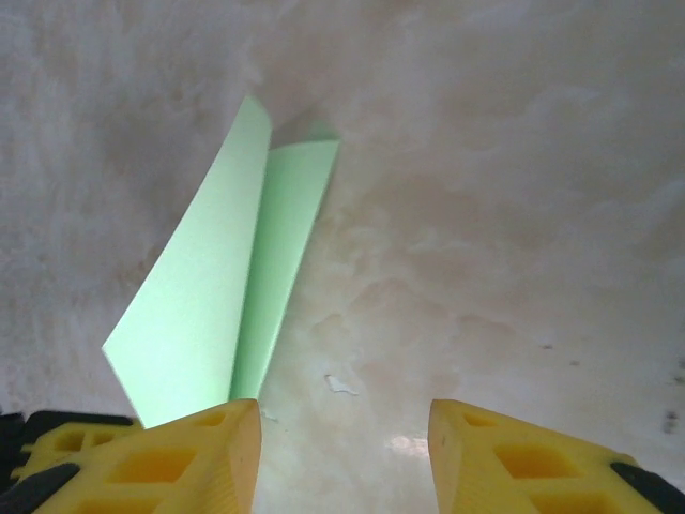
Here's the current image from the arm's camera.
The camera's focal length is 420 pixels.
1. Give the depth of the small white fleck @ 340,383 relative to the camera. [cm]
roughly 17.9 cm
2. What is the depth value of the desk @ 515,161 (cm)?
roughly 12.8 cm
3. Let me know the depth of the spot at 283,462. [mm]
roughly 207 mm
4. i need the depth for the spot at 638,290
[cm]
roughly 11.1 cm
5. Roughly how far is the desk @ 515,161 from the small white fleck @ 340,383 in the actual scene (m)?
roughly 0.111 m
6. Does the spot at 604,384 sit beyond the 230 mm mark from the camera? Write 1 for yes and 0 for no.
0
